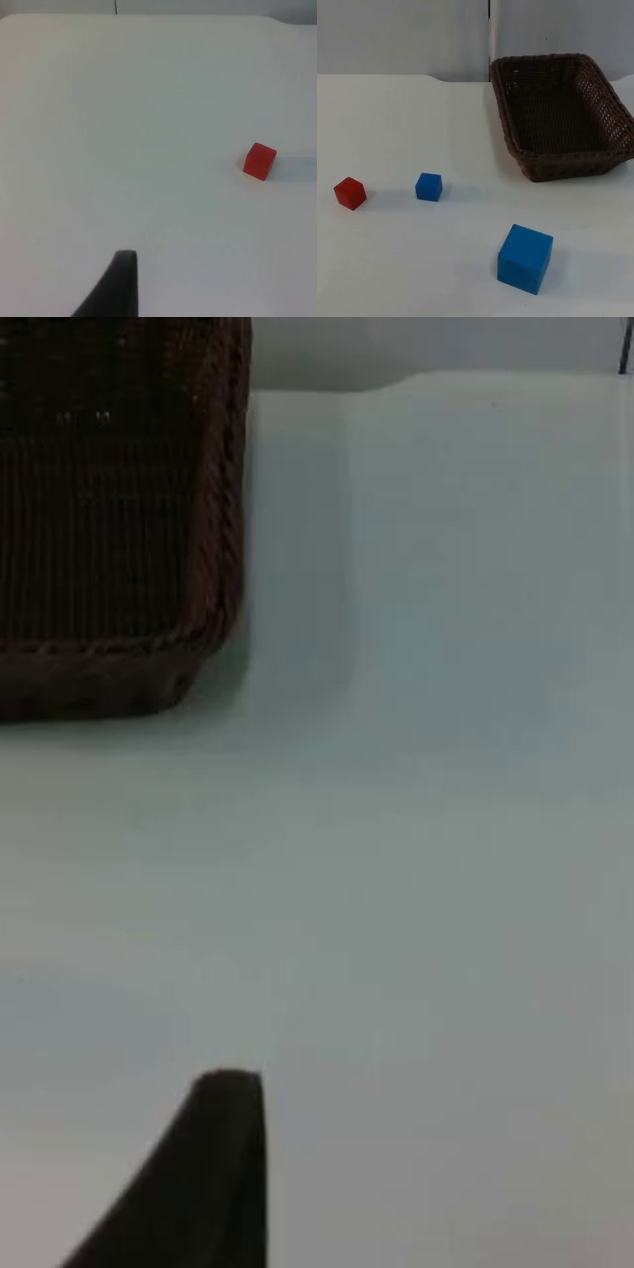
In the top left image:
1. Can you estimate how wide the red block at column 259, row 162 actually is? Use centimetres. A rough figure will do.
3 cm
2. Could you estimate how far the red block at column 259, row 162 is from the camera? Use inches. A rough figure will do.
19 in
